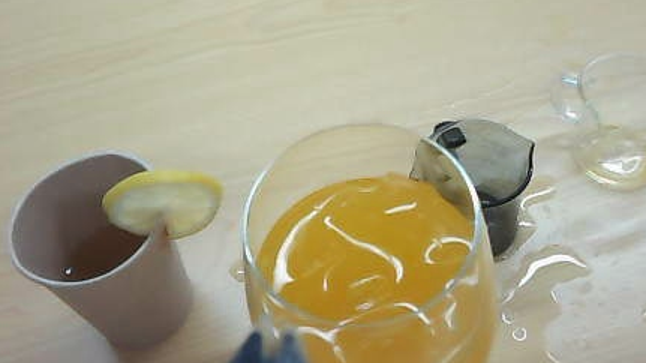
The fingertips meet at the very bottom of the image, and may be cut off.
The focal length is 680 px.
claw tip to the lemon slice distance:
23 cm
